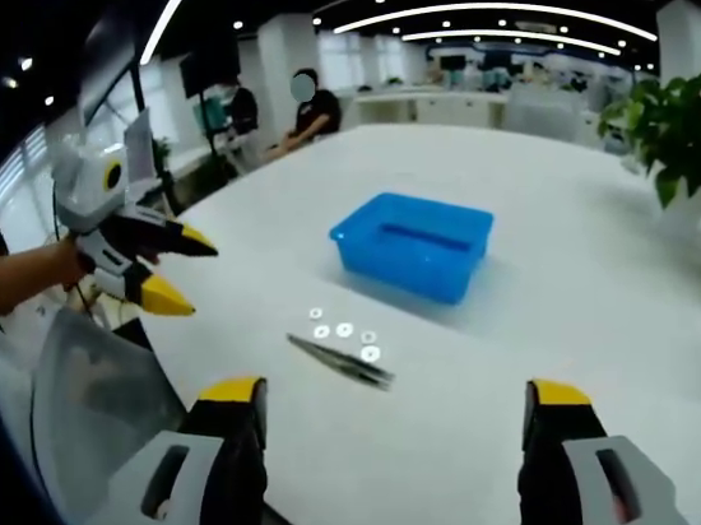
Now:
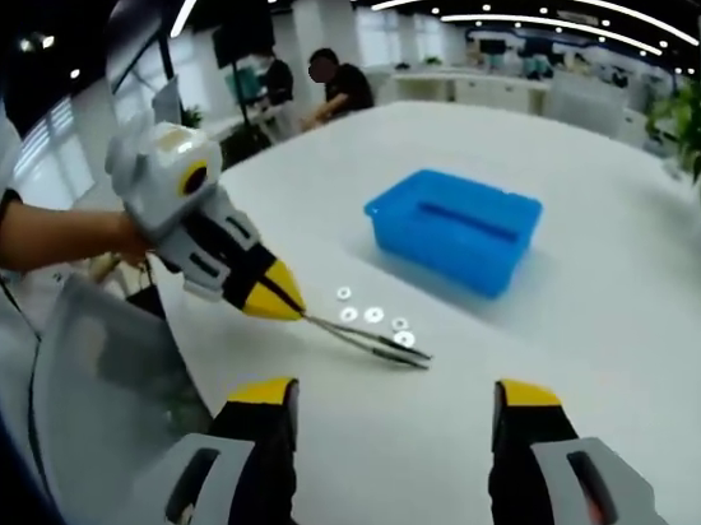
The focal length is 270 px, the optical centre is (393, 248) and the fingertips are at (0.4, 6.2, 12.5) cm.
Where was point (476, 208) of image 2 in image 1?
[433, 225]
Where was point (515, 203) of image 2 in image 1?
[469, 216]
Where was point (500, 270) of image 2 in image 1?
[457, 280]
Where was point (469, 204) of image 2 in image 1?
[427, 222]
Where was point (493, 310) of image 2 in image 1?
[455, 316]
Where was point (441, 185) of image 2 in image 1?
[400, 206]
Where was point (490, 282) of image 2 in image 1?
[448, 291]
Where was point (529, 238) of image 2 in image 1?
[484, 248]
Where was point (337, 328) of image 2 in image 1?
[310, 345]
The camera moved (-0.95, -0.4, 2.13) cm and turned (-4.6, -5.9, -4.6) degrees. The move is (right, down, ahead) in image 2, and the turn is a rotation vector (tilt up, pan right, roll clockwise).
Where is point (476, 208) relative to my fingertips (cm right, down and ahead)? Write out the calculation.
In image 1: (433, 225)
Lens distortion: too large to triangulate
Estimated depth ~ 32.5 cm
Right of the camera ~ 10.3 cm
Down from the camera ~ -5.0 cm
Offset = (right, down, depth) - fingertips = (10.3, -5.0, 32.5) - (0.4, 6.2, 12.5) = (9.9, -11.2, 20.0) cm
Between the fingers? no
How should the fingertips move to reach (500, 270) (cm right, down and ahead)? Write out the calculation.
In image 1: (457, 280)
Lens distortion: too large to triangulate
Estimated depth ~ 21.8 cm
Right of the camera ~ 9.1 cm
Down from the camera ~ 1.9 cm
Offset = (right, down, depth) - fingertips = (9.1, 1.9, 21.8) - (0.4, 6.2, 12.5) = (8.7, -4.3, 9.3) cm
Between the fingers? no
